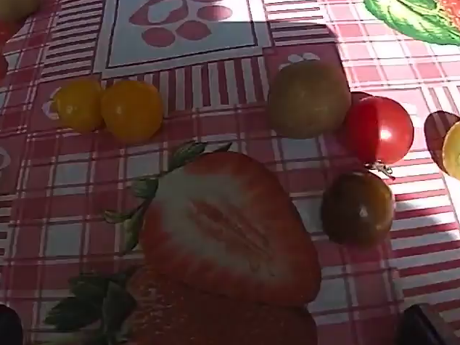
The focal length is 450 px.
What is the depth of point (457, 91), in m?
0.152
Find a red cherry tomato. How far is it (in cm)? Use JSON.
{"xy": [379, 129], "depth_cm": 12.7}
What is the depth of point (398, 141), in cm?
12.7
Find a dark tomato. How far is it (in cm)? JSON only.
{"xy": [357, 207], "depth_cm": 11.5}
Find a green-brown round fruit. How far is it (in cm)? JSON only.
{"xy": [307, 98], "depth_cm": 13.4}
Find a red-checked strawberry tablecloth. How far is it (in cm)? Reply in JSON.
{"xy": [190, 20], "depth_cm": 19.1}
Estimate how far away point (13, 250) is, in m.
0.141
